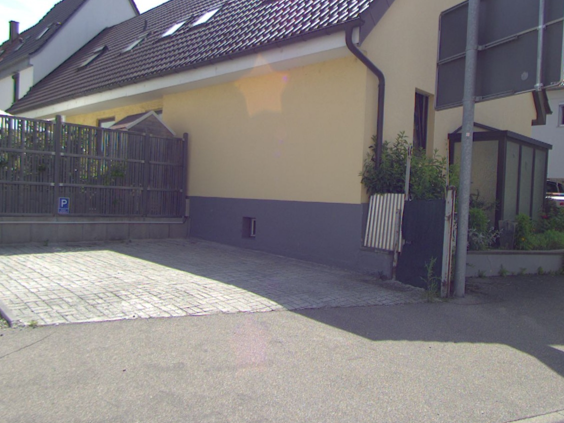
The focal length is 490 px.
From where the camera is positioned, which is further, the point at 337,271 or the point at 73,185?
the point at 73,185

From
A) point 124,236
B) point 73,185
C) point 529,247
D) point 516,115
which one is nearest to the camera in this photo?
point 529,247

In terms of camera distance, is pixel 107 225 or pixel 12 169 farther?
pixel 107 225

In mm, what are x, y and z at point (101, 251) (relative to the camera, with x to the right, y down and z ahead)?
(-3184, 684, 8668)

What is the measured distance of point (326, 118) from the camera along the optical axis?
8660mm

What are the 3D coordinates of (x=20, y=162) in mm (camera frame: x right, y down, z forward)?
(-4922, -884, 9204)

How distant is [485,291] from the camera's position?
7.29 m

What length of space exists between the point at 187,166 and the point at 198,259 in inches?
156

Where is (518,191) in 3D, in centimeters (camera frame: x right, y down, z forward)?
(508, -41, 1063)

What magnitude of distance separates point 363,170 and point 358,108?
100cm

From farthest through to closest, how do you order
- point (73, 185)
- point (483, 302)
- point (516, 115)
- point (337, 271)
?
point (516, 115) > point (73, 185) > point (337, 271) > point (483, 302)

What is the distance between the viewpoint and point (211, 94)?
1107cm

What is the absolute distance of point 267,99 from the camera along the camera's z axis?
9.74m

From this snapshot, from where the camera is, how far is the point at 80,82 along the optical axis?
1497cm

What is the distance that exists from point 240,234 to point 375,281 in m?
3.74

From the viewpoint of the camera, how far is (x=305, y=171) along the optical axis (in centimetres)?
903

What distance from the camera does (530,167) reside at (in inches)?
431

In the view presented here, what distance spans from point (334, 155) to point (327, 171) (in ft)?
1.04

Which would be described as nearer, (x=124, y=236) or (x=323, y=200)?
(x=323, y=200)

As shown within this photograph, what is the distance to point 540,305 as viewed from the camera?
6.63 m

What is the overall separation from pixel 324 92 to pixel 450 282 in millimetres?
3796

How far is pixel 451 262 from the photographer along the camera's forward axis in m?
7.24

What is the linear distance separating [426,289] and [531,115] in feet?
31.1
